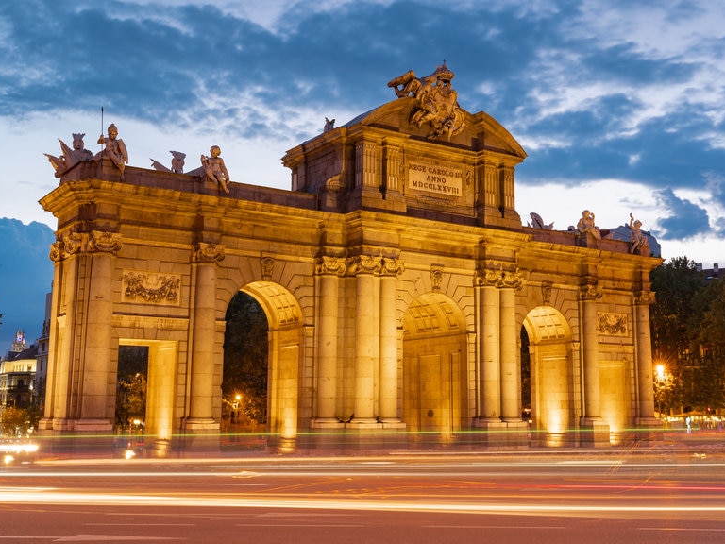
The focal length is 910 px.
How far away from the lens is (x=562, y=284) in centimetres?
4877

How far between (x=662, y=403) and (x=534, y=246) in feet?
125

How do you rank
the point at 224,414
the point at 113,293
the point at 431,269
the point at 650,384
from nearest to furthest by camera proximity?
the point at 113,293
the point at 431,269
the point at 650,384
the point at 224,414

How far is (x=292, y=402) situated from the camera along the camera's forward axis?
41.4 meters

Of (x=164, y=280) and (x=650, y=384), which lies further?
(x=650, y=384)

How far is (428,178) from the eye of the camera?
4369 centimetres

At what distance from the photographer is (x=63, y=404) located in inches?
1396

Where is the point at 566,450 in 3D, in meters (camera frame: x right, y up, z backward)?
(9.08, -7.95, -40.02)

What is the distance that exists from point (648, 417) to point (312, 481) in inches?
1255

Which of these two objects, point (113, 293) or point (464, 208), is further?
point (464, 208)

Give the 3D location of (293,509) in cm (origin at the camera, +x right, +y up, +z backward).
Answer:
(-122, -417, -1601)

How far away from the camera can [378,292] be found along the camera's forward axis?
40879 mm

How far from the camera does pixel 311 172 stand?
44.7m

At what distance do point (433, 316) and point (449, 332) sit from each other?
1.33 metres

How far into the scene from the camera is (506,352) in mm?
43883

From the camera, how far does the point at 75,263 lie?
36.3 m

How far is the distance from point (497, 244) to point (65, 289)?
1999cm

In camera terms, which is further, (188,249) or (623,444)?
(623,444)

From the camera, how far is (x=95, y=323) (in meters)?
35.6

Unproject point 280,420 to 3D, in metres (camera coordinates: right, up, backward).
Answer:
(-3.74, -6.82, -41.84)

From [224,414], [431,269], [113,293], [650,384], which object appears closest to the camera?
[113,293]

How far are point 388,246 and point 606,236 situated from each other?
17.8 meters

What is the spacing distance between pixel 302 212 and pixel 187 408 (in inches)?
382
